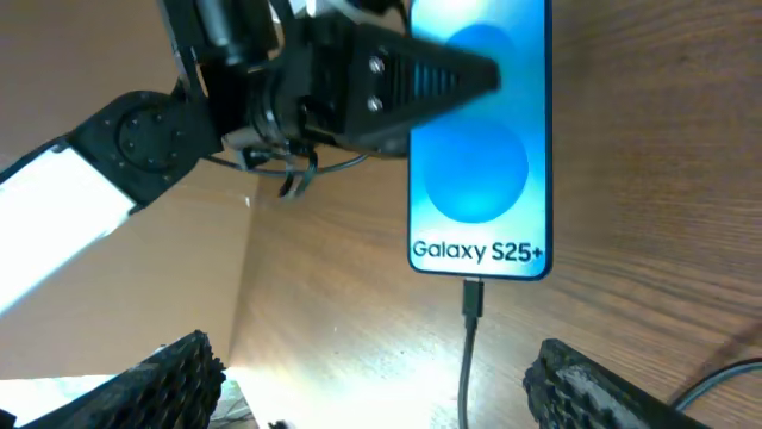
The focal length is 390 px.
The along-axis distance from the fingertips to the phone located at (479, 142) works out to 12.1 cm.
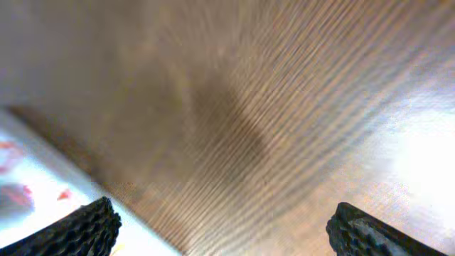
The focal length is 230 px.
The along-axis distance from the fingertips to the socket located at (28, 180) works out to 5.7 cm.
